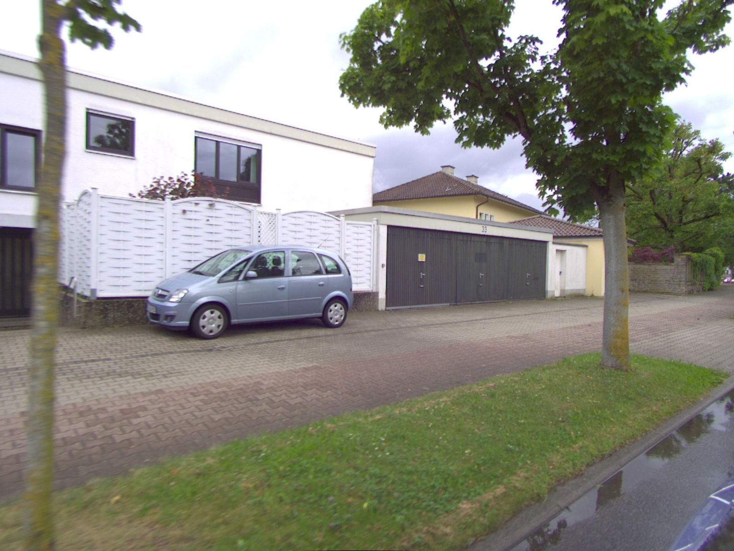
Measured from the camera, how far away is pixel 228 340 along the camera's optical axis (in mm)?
7541

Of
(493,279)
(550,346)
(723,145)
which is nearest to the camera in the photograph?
(550,346)

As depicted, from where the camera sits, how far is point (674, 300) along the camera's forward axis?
64.1 feet

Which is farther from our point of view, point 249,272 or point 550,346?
point 249,272

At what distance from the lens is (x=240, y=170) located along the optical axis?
16.4 meters

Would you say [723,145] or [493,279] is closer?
[493,279]

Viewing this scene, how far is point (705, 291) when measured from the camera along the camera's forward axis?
26.6 m

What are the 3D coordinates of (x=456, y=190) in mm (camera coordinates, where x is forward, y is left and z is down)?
(32087, -6271, -5742)

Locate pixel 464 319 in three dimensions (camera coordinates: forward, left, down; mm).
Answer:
(11134, -2365, 1036)

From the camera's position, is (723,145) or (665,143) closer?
(665,143)

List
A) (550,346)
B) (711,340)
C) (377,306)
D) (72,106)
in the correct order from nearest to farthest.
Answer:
(72,106)
(550,346)
(711,340)
(377,306)

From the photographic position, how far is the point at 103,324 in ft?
26.6

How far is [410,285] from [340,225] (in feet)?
9.70

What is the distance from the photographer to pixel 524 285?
17701 millimetres

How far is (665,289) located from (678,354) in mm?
20520

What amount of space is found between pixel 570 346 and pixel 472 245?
764cm

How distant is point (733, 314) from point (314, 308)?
13974mm

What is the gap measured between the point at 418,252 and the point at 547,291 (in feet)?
26.3

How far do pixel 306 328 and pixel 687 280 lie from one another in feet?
79.6

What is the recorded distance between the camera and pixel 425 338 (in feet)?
27.5

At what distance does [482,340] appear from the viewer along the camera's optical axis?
27.6 feet

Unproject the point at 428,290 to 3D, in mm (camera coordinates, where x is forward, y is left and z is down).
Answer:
(14038, -1881, 457)

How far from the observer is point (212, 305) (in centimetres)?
764
